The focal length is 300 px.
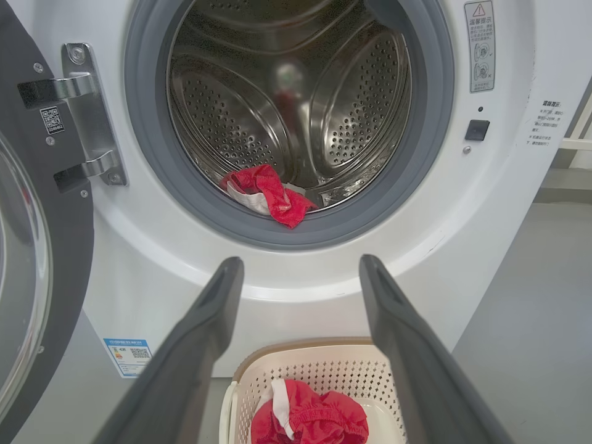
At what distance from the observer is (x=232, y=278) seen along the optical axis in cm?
9.7

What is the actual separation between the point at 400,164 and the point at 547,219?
1182mm

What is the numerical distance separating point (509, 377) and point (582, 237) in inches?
31.86

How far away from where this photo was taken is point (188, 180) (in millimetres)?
362

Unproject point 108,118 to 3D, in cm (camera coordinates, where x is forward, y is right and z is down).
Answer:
(31.5, -19.5, -10.7)

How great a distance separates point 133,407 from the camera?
55mm

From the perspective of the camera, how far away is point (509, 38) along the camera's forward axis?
28.6 cm

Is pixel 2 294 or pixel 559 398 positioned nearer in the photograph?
pixel 2 294

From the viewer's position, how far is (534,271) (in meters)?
0.883

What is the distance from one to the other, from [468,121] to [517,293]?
2.288 feet

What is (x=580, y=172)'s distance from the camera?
142.4cm

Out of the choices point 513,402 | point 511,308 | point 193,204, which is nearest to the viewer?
point 193,204

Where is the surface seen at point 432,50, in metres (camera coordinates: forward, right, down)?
(0.294, 0.133, -0.167)

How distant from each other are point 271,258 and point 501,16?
1.190 ft

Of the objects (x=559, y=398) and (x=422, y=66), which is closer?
(x=422, y=66)

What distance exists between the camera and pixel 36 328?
19.5 cm

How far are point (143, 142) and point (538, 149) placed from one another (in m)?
0.438

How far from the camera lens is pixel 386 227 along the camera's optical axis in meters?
0.400

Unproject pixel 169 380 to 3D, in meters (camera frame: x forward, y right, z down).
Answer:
(0.063, -0.027, 0.034)

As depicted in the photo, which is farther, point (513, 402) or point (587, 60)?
point (513, 402)

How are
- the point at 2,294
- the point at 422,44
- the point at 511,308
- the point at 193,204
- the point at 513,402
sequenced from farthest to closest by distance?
1. the point at 511,308
2. the point at 513,402
3. the point at 193,204
4. the point at 422,44
5. the point at 2,294

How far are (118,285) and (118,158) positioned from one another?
0.598ft

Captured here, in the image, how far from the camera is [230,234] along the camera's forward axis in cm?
39.7
